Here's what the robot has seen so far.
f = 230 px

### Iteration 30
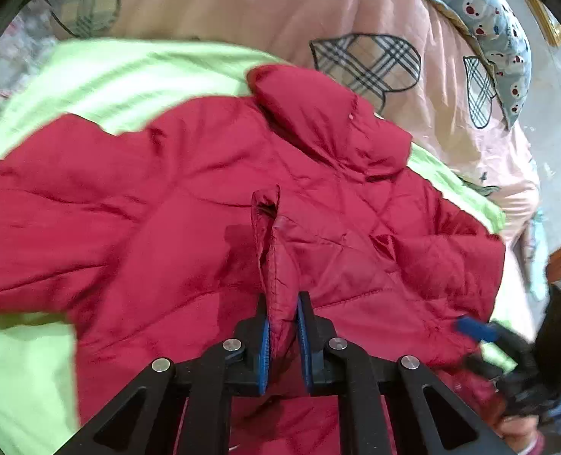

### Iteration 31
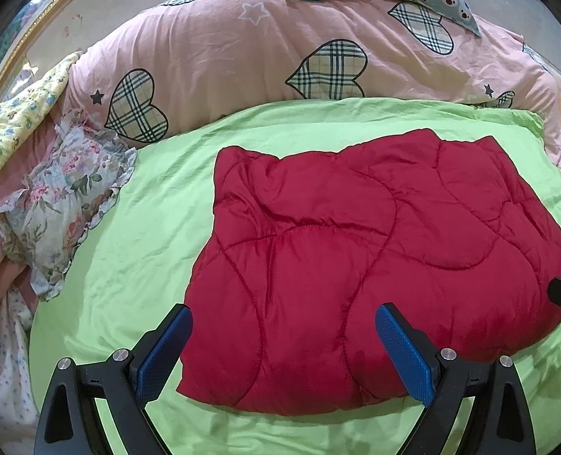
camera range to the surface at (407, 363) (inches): 3
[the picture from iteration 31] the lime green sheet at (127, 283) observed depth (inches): 12
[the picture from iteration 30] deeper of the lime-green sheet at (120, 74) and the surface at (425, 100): surface at (425, 100)
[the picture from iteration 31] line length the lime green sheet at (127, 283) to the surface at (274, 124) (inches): 17
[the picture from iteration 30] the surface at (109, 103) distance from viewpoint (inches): 6
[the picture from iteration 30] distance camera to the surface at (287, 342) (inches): 4
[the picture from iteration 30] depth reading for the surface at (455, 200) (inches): 16
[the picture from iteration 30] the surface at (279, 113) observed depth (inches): 8
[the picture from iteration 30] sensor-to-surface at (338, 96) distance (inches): 9
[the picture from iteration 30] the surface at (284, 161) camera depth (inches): 8
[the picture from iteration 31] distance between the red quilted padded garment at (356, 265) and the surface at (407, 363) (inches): 4
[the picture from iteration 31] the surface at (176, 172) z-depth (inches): 18
